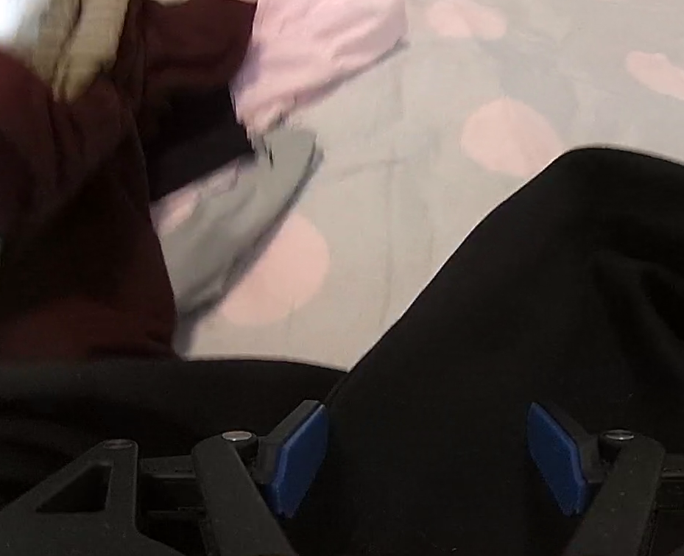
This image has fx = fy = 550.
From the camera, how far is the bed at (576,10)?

16.8 inches

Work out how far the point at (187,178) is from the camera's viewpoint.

11.7 inches

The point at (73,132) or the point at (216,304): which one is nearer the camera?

the point at (73,132)

